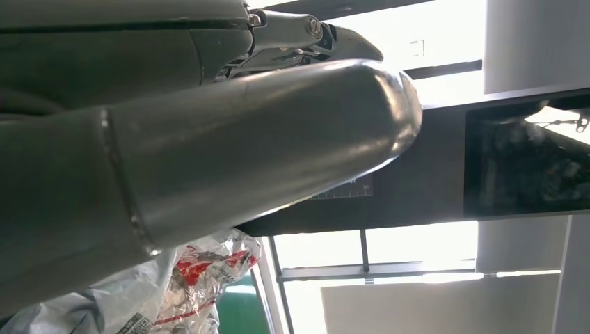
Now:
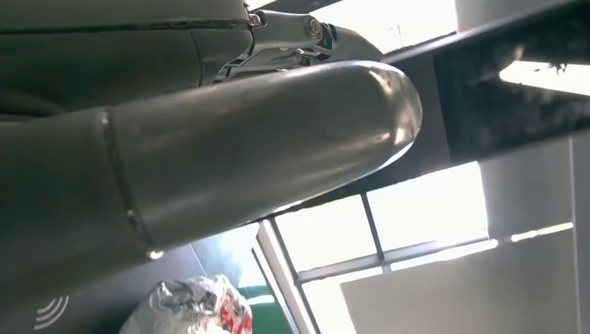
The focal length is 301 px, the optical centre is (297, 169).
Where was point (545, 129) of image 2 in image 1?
[560, 202]
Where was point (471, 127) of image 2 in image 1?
[488, 187]
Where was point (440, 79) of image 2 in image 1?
[468, 136]
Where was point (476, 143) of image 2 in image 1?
[490, 203]
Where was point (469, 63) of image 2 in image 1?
[499, 126]
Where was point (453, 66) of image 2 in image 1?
[482, 126]
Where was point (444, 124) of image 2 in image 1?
[463, 179]
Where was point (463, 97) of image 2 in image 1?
[486, 157]
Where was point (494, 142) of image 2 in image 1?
[507, 205]
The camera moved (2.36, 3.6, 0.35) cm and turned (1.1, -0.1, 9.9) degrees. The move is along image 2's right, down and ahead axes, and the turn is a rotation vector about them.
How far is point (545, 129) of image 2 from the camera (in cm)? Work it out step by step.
Same point in image 1: (560, 202)
Lens distortion: small
Without the rotation = (560, 202) rotated by (-1.1, 0.1, -9.9) degrees = (563, 162)
Disparity in y = 162 - 129 = 33 px
Pixels from centre = 162 - 169 = -7 px
Depth = (focal length · move down - pixels from centre · move ahead) / disparity = (301 · 3.6 - (-7) · 0.35) / 33 = (1083.6 - (-2.45)) / 33 = 1086.05 / 33 = 32.9 cm
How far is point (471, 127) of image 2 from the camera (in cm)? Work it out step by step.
Same point in image 1: (488, 187)
Lens distortion: small
Without the rotation = (488, 187) rotated by (-1.1, 0.1, -9.9) degrees = (490, 160)
Disparity in y = 160 - 127 = 33 px
Pixels from centre = 160 - 169 = -9 px
Depth = (focal length · move down - pixels from centre · move ahead) / disparity = (301 · 3.6 - (-9) · 0.35) / 33 = (1083.6 - (-3.15)) / 33 = 1086.75 / 33 = 32.9 cm
